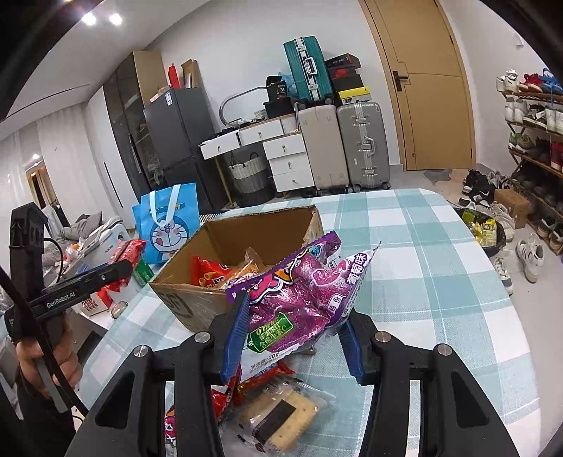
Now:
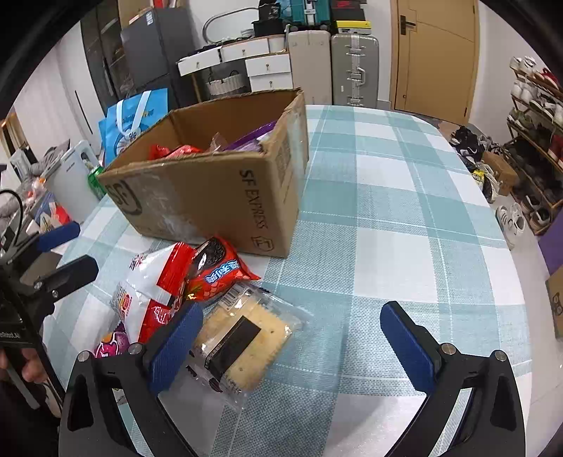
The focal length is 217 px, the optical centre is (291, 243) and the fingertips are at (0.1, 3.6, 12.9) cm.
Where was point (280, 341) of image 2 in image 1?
[310, 416]
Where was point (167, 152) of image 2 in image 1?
[208, 265]
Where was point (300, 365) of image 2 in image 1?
[326, 432]
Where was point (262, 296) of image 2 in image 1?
[296, 385]
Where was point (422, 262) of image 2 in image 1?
[426, 342]
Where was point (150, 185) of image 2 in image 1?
[202, 303]
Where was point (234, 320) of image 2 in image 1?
[275, 403]
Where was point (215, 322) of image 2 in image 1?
[261, 404]
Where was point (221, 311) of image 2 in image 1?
[264, 396]
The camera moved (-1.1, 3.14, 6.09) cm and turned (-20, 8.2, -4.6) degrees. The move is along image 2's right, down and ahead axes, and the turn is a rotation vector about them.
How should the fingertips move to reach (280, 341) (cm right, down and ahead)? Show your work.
Same point in image 1: (310, 416)
Lens distortion: too large to triangulate
Depth: about 14.7 cm
Right of the camera: about -0.8 cm
Down from the camera: about 7.2 cm
Offset = (right, down, depth) - fingertips = (-0.8, 7.2, 14.7) - (0.1, 3.6, 12.9) = (-0.9, 3.6, 1.8) cm
Would the fingertips close on that exact spot? no
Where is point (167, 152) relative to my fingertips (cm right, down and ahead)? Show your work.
Same point in image 1: (208, 265)
Lens distortion: too large to triangulate
Depth: about 23.3 cm
Right of the camera: about -16.4 cm
Down from the camera: about -12.0 cm
Offset = (right, down, depth) - fingertips = (-16.4, -12.0, 23.3) - (0.1, 3.6, 12.9) = (-16.5, -15.6, 10.4) cm
Would the fingertips close on that exact spot? no
